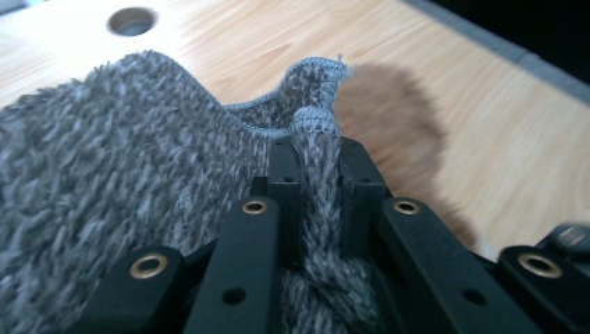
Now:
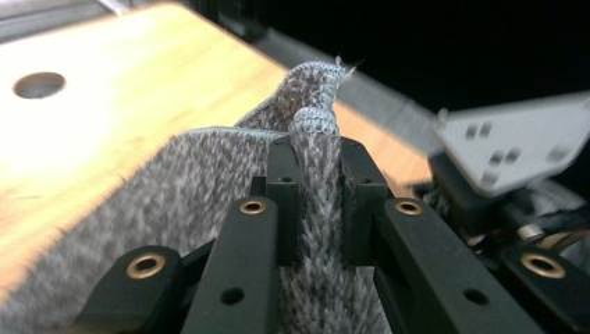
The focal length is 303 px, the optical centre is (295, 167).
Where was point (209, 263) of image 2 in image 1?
on the gripper
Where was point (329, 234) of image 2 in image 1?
moved
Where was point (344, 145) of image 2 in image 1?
on the gripper
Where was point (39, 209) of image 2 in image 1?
hidden
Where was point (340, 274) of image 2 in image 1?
moved
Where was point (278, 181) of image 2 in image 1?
on the gripper
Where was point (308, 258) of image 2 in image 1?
moved
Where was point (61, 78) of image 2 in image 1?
[151, 14]
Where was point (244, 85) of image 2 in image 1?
[347, 18]
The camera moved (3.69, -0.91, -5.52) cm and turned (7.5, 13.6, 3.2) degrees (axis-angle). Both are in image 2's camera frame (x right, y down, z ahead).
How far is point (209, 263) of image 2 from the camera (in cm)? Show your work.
Match in image 1: it moves with the camera, so can't triangulate
Depth ≈ 5.9 cm
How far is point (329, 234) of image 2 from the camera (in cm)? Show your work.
Match in image 1: it moved, so can't triangulate
Depth ≈ 9.1 cm
